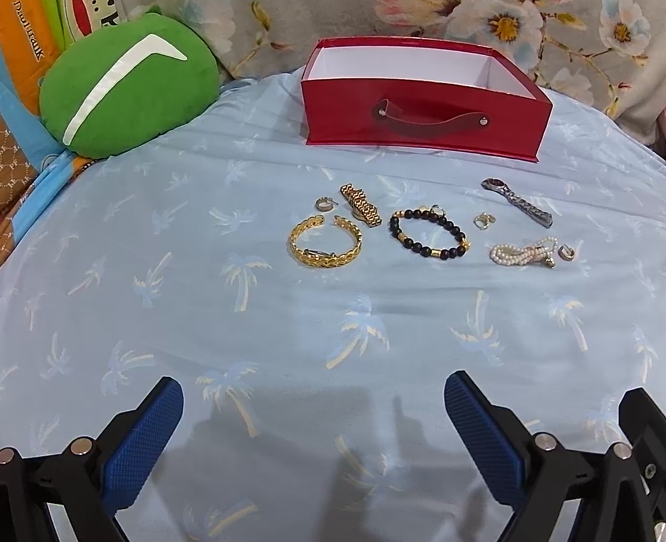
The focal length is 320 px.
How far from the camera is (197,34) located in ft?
1.578

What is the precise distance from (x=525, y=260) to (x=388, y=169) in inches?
6.90

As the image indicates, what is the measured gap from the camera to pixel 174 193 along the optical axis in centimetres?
33.7

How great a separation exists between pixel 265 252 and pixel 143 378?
140 millimetres

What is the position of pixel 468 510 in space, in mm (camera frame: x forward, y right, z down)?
(128, 77, 129)

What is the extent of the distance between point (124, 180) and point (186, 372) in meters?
0.336

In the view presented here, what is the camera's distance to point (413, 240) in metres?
0.266

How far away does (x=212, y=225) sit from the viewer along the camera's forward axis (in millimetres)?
290

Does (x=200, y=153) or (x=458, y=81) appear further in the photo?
(x=458, y=81)

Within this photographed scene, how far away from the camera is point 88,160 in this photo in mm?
430

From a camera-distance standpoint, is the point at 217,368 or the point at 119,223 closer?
the point at 217,368

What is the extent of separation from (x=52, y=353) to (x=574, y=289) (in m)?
0.462

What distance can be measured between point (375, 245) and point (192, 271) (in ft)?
0.508

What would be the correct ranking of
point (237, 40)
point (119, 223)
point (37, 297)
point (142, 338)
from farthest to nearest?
point (237, 40)
point (119, 223)
point (37, 297)
point (142, 338)

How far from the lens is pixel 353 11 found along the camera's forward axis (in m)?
0.459

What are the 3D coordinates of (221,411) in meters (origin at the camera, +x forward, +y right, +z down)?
(0.173, -0.067, 0.085)

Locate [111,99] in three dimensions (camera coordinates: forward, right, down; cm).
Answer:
(39.4, -37.0, -30.0)

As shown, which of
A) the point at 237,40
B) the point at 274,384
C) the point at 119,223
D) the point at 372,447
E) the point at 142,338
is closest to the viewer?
the point at 372,447

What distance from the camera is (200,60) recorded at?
19.22 inches

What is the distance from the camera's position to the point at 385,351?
7.85 inches

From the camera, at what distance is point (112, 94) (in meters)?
0.392

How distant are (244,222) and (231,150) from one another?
0.168 metres

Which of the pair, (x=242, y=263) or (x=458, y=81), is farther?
(x=458, y=81)
